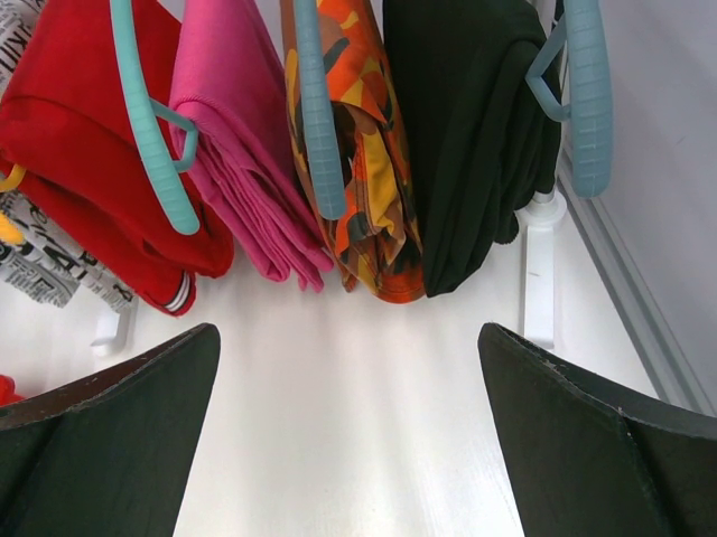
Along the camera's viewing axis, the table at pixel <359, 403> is 47 cm out.
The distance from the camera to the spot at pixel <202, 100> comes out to 27 cm.
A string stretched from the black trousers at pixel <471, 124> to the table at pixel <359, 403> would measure 32 cm.
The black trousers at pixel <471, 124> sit 25 cm from the camera.
